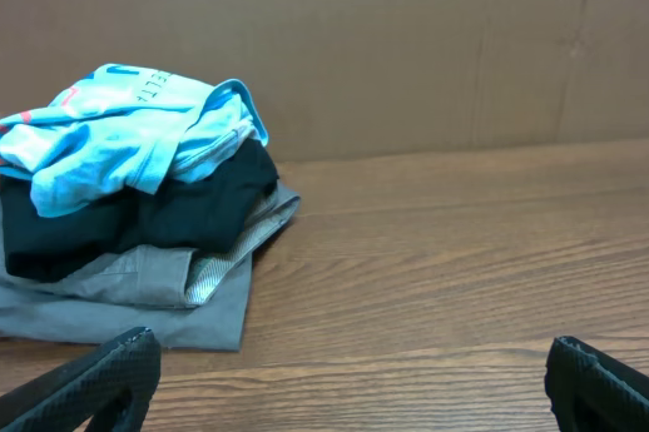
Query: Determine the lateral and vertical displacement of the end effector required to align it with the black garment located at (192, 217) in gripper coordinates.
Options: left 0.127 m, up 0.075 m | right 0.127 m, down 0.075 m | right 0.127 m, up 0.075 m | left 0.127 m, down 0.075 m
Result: left 0.127 m, down 0.075 m
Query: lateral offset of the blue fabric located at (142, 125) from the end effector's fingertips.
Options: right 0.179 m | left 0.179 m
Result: left 0.179 m
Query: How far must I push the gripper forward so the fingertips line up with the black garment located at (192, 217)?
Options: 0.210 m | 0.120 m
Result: 0.210 m
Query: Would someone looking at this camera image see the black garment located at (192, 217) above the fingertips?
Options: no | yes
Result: yes
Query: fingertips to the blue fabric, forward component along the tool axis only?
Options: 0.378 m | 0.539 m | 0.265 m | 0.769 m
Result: 0.265 m
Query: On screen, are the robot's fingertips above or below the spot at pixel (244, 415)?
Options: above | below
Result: above
